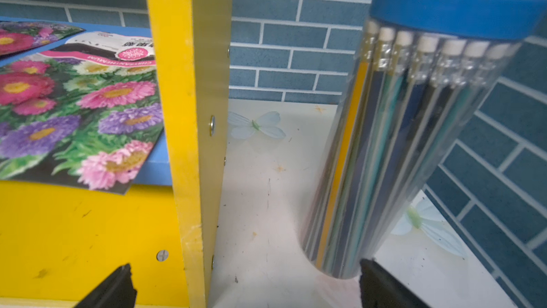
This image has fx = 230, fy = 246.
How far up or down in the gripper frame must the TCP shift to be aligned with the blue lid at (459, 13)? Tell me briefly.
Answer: It's 3.5 inches up in the gripper's frame.
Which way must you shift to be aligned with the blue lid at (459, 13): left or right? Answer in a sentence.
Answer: In the photo, the blue lid at (459, 13) is found to the right of the gripper.
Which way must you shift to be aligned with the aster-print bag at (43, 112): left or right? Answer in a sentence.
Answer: In the photo, the aster-print bag at (43, 112) is found to the left of the gripper.
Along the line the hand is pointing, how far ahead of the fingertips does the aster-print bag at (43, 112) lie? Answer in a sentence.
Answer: The along-axis distance from the fingertips to the aster-print bag at (43, 112) works out to 1.7 inches.
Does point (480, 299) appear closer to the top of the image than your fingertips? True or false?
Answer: False.
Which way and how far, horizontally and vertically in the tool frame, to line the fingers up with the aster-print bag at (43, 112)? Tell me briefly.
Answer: Go 3.8 inches to the left and 1.9 inches up.
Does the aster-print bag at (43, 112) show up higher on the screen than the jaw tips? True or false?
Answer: True.
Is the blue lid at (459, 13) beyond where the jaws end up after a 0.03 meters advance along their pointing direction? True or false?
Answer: true
